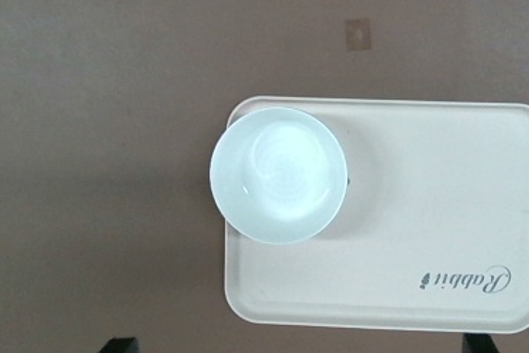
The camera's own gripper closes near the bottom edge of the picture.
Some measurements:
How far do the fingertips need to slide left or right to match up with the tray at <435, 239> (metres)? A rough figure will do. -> Something like 0.10 metres right.
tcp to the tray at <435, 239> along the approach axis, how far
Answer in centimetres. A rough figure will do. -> 35 centimetres ahead.
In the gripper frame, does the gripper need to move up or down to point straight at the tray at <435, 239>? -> It's down in the gripper's frame.
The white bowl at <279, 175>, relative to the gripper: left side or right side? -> left
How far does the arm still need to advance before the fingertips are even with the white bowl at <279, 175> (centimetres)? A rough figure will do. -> It's 34 centimetres.
